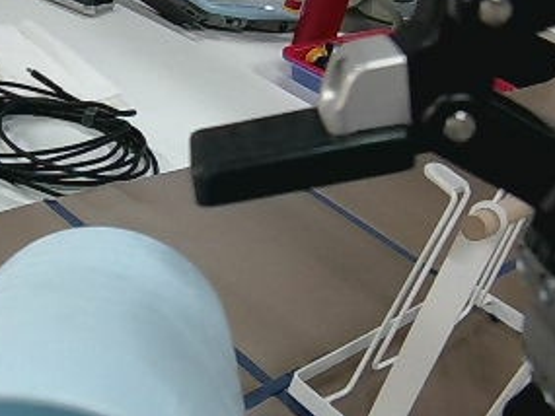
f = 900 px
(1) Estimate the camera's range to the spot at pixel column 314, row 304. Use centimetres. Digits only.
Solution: 67.0
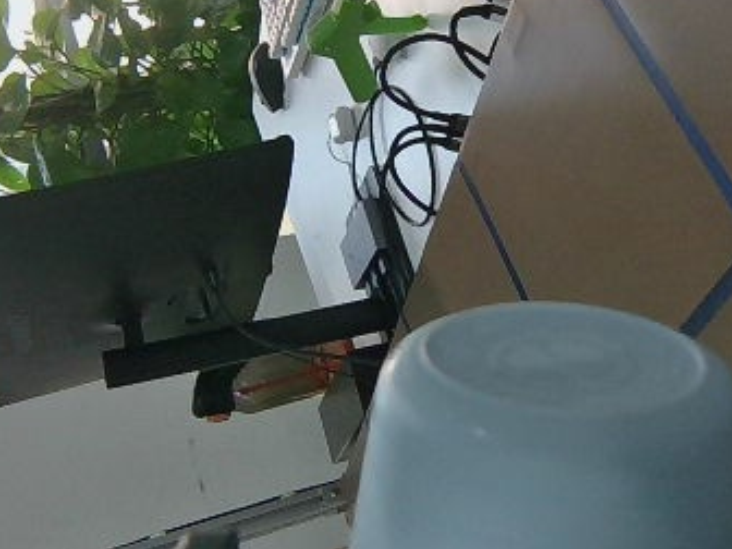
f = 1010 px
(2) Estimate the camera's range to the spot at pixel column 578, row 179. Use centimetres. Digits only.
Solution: 59.4
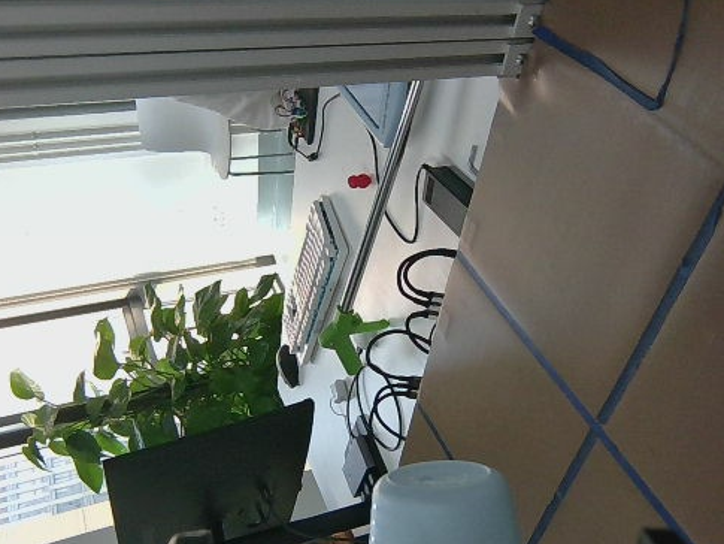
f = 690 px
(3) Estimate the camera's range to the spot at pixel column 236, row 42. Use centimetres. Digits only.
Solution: 45.6
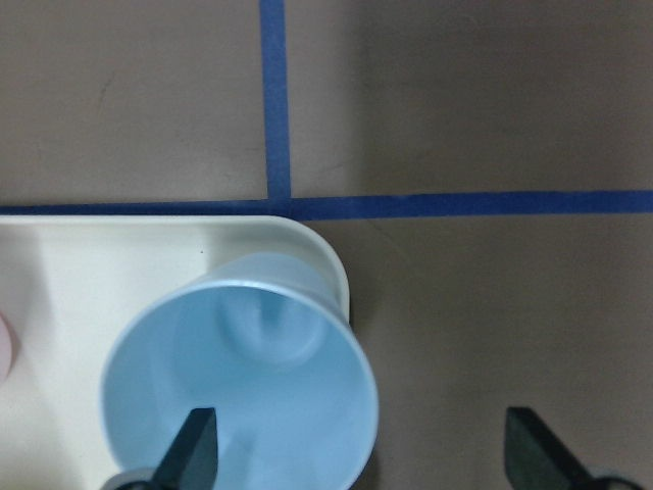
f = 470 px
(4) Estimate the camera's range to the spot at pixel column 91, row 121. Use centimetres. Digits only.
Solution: 19.5
